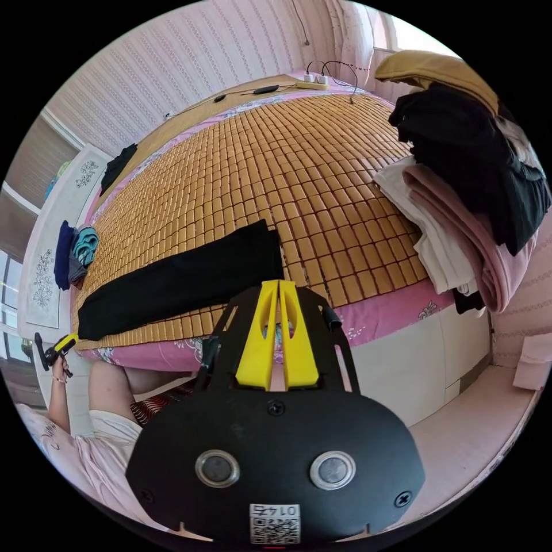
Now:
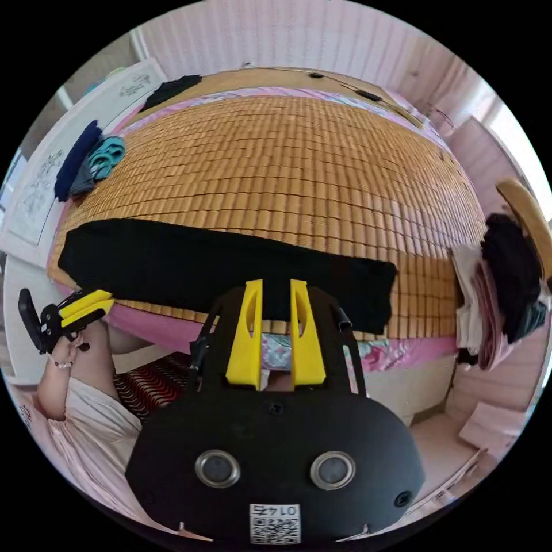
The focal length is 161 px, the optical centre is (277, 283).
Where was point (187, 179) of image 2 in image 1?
[135, 244]
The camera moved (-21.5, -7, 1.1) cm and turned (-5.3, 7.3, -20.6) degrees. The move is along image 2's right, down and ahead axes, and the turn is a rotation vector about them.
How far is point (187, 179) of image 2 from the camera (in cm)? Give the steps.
Match in image 1: (135, 244)
Lens distortion: too large to triangulate
Estimated depth ≈ 32.3 cm
